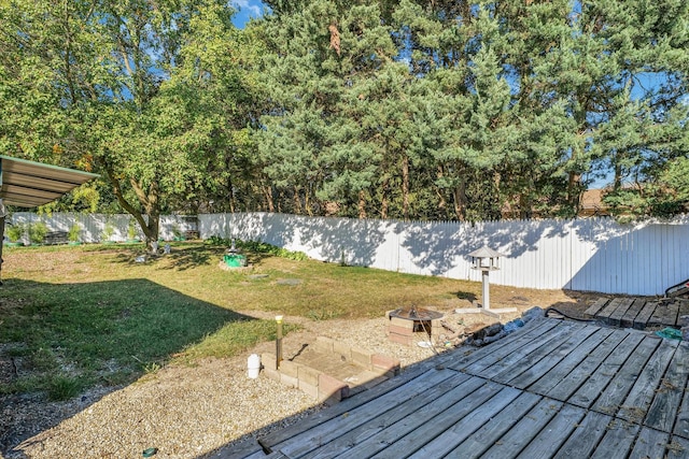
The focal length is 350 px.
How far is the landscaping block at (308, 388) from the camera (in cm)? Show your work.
Edges: (298, 382), (318, 394)
Actual size ≈ 25.1 cm
Apparent size = √((318 - 298)² + (394 - 382)²) = 23 px
Depth = focal length · actual size / apparent size = 350 · 25.1 / 23 = 382.0 cm
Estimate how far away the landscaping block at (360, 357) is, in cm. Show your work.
Edges: (351, 352), (370, 362)
Actual size ≈ 27.4 cm
Apparent size = √((370 - 351)² + (362 - 352)²) = 21 px
Depth = focal length · actual size / apparent size = 350 · 27.4 / 21 = 456.7 cm
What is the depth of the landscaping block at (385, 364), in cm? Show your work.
Edges: (370, 360), (400, 368)
Actual size ≈ 35.5 cm
Apparent size = √((400 - 370)² + (368 - 360)²) = 31 px
Depth = focal length · actual size / apparent size = 350 · 35.5 / 31 = 400.8 cm
